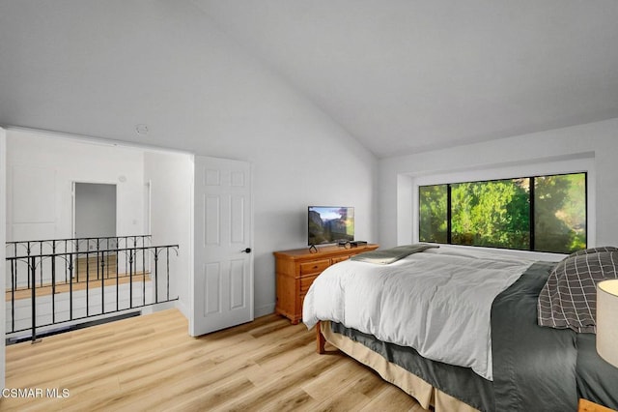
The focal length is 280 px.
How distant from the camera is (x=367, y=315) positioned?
206cm

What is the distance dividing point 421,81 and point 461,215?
2387 mm

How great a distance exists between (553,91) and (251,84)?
3.29 meters

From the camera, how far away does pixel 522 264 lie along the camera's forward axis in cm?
240

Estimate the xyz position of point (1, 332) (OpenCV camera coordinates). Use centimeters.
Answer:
(-226, 93, 205)

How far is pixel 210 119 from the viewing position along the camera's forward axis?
3219mm

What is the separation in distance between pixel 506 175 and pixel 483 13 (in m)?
2.44

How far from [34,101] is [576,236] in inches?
228

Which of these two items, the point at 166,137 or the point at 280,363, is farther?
the point at 166,137

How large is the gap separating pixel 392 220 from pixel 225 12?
390cm

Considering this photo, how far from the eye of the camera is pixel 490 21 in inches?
92.6

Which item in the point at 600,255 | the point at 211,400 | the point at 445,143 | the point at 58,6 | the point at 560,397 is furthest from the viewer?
the point at 445,143

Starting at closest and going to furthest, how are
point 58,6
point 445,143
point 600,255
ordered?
point 600,255
point 58,6
point 445,143

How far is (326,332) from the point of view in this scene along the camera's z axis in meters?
2.55

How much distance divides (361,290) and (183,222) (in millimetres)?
2641

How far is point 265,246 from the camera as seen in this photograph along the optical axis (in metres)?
3.66

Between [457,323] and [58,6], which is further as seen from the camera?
[58,6]

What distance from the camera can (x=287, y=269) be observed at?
3502 millimetres

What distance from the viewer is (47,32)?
7.63 feet

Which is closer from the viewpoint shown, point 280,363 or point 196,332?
point 280,363

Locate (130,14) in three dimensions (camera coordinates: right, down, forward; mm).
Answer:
(-1726, -1857, 2705)

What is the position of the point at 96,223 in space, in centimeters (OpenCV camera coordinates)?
(-619, 52, 811)

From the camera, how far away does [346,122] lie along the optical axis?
4438 mm
